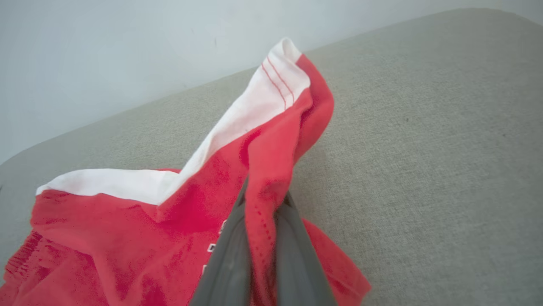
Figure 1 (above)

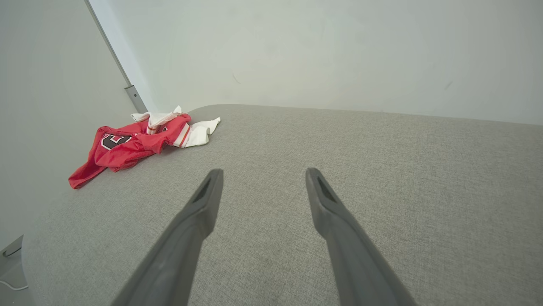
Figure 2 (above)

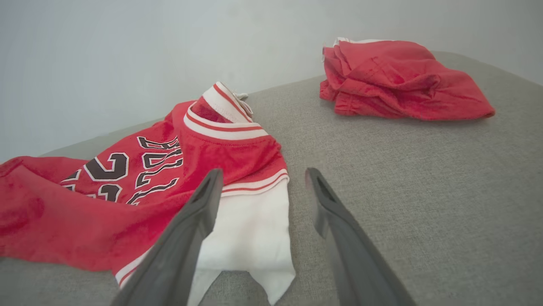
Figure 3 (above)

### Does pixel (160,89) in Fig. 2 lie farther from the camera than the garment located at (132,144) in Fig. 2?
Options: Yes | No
Yes

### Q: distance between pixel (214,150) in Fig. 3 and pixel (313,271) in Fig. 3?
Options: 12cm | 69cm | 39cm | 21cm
12cm

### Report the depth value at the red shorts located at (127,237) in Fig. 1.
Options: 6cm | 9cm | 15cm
15cm

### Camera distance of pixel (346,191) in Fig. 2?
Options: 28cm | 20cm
20cm

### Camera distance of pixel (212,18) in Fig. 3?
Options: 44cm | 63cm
44cm

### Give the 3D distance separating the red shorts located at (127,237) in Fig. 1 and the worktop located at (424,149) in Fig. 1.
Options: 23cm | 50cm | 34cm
23cm

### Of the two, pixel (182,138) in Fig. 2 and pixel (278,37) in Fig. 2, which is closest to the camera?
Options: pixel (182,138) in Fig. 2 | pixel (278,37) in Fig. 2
pixel (182,138) in Fig. 2

